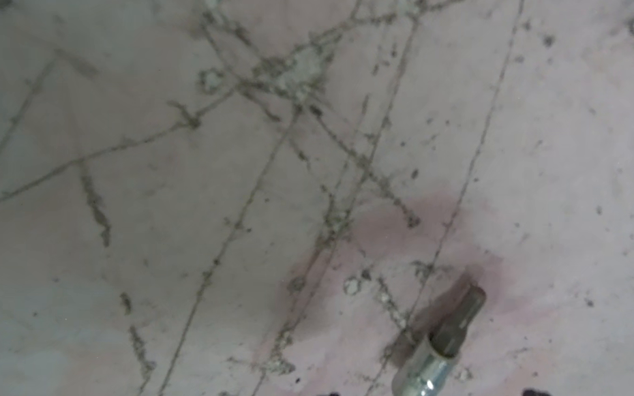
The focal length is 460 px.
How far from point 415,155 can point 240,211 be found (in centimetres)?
3.7

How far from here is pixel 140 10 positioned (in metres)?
0.082

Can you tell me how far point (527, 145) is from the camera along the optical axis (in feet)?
0.270

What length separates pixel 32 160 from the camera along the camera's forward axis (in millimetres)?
100

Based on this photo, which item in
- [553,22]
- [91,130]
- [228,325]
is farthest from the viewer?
[228,325]

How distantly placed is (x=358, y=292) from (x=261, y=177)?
3.4 centimetres

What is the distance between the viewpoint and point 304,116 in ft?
0.285

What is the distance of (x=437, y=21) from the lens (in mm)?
74

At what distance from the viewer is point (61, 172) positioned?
0.101m

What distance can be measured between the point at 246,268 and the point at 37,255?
0.042 meters

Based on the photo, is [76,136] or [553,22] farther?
[76,136]

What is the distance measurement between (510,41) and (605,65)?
0.018 meters

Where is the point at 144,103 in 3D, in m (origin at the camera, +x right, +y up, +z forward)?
(-0.029, 0.016, 0.091)

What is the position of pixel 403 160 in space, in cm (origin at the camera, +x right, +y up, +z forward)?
(1.7, 0.7, 8.8)

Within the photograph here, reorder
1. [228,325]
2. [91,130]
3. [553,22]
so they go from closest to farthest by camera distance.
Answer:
[553,22] < [91,130] < [228,325]

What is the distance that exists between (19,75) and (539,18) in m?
0.089

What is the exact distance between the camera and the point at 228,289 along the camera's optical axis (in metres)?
0.111

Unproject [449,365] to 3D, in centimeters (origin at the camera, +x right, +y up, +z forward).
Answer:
(3.1, -3.6, 10.4)

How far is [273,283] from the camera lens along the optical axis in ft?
0.357

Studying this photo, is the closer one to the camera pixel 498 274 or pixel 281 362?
pixel 498 274

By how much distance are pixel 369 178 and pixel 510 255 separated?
0.036 meters

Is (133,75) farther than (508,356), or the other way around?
(508,356)

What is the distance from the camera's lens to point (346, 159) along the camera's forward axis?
0.090m
